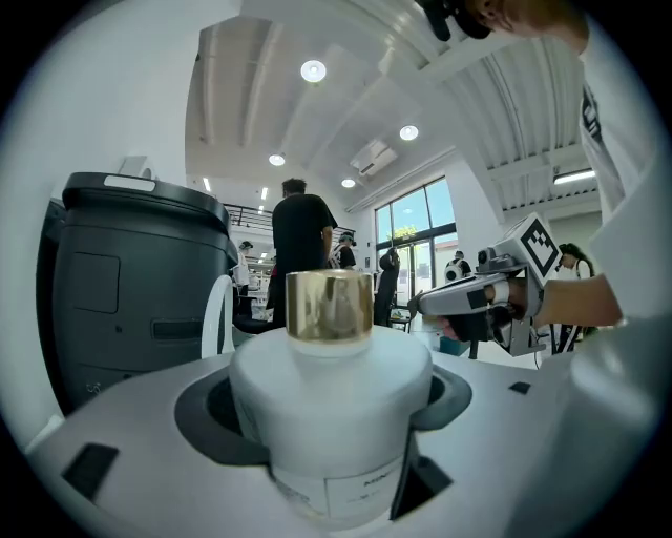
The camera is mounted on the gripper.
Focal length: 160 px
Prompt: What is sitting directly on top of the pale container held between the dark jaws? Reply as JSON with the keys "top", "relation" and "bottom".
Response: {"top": "shiny gold cap", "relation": "on", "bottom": "white bottle"}

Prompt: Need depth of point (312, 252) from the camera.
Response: It's 1.18 metres away.

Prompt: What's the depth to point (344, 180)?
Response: Looks like 5.46 metres.

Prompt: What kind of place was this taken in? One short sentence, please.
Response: It is a bright, white, high-ceilinged indoor space with tall windows and several people around.

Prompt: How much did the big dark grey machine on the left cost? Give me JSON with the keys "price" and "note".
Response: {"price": null, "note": "The photo can't show what it cost, so I can't tell."}

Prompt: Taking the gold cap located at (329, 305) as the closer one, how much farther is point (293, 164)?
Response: Point (293, 164) sits 5.17 metres further back.

